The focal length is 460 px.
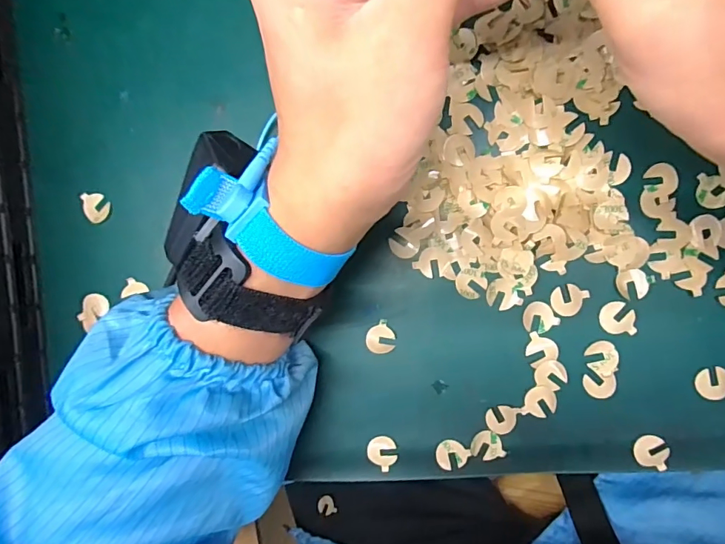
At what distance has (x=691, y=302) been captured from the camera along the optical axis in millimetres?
227

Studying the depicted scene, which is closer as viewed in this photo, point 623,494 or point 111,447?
point 111,447

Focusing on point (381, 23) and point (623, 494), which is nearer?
point (381, 23)

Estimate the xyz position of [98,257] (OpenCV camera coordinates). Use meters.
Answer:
(-0.166, -0.009, 0.310)

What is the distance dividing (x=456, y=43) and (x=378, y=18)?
0.12 metres

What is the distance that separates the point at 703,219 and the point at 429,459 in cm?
20.0

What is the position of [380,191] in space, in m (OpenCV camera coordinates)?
(0.007, -0.030, 0.174)

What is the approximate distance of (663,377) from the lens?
0.23m

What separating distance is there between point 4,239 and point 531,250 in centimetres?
31.2

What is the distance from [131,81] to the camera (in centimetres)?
29.5

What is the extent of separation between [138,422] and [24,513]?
0.293 ft

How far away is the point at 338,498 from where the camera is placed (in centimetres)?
47.9

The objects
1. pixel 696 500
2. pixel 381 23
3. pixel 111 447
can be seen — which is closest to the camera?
pixel 381 23

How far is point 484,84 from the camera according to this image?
24.6 cm

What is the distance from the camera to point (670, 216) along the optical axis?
228mm

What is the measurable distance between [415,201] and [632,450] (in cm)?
18.2

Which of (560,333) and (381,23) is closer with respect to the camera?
(381,23)

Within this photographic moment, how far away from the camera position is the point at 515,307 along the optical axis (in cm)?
25.0

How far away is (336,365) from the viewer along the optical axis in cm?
27.3

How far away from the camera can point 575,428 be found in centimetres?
24.6

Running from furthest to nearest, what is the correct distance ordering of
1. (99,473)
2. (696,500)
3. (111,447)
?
(696,500) → (99,473) → (111,447)

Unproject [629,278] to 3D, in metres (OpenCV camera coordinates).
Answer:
(0.144, 0.003, 0.234)

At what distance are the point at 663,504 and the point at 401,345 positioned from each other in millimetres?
336
